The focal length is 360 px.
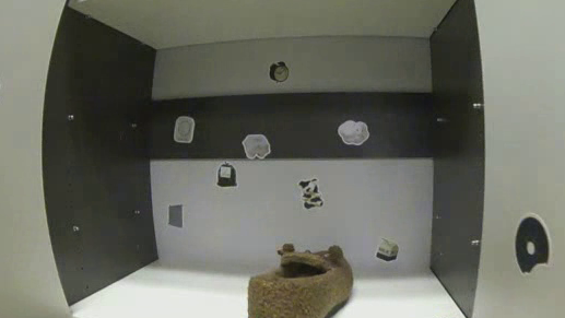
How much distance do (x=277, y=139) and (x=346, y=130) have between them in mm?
124

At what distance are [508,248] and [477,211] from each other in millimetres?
126

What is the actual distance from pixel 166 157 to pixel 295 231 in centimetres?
28.9

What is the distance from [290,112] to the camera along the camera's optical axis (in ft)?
1.994

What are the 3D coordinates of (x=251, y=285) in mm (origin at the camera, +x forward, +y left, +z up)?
(326, 35, -142)

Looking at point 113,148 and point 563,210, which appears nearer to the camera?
point 563,210

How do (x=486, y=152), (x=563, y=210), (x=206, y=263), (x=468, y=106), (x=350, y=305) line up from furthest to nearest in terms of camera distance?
(x=206, y=263) > (x=350, y=305) > (x=468, y=106) > (x=486, y=152) > (x=563, y=210)

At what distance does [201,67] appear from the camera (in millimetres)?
633

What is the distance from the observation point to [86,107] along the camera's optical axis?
454mm

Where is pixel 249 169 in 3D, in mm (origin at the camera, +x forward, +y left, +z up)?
(619, 59, -22)

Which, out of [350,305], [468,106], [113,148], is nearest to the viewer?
[468,106]

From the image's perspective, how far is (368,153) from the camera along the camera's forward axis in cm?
58.6

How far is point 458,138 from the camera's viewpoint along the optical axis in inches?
15.88

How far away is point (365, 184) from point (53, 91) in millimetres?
517

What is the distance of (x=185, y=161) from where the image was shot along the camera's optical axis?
2.094 feet

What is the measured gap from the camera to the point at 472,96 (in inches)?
13.43

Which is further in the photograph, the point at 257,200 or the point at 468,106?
the point at 257,200

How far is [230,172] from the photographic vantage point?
0.625 meters

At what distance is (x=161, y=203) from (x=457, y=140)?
53.7 cm

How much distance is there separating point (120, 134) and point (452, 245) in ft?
1.811

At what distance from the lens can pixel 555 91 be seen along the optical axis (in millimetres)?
152

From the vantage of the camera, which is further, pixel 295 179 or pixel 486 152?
pixel 295 179

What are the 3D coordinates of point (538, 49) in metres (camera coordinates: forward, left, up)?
(0.167, -0.158, 0.082)
